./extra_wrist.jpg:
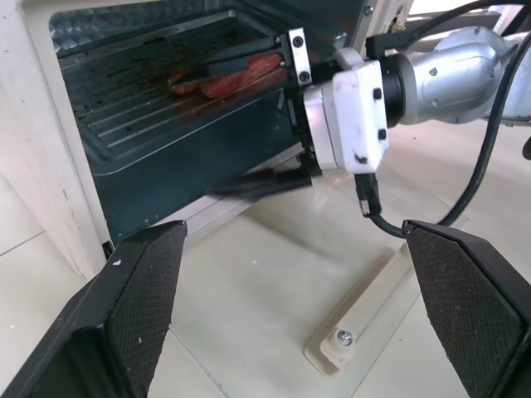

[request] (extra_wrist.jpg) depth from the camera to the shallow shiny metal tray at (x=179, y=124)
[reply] Around 25.2 cm.
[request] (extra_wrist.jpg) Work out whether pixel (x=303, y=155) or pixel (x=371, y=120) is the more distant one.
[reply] Pixel (x=303, y=155) lies farther out.
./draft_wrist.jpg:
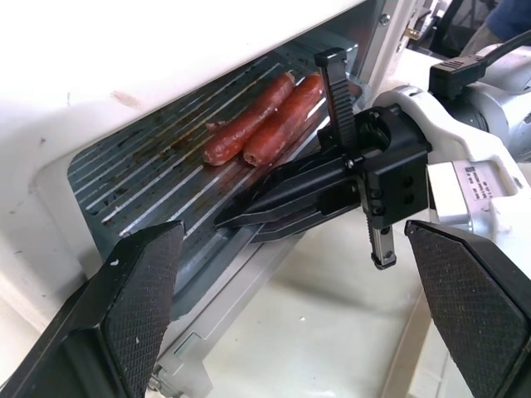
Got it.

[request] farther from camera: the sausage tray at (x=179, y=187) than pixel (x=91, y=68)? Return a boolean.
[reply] True
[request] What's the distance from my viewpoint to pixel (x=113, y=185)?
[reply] It's 19.1 cm away.
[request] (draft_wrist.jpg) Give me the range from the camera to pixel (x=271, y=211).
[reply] 16.2 cm, roughly.
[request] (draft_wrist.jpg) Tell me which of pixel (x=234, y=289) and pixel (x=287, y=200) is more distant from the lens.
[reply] That would be pixel (x=234, y=289).
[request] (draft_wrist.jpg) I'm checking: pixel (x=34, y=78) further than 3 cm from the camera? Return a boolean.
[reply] True
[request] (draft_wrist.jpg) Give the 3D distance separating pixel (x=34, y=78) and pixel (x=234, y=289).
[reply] It comes to 17.1 cm.
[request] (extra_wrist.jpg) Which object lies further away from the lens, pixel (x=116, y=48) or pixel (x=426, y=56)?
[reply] Looks like pixel (x=116, y=48).
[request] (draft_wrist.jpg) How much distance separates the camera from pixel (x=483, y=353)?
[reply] 6.7 cm.
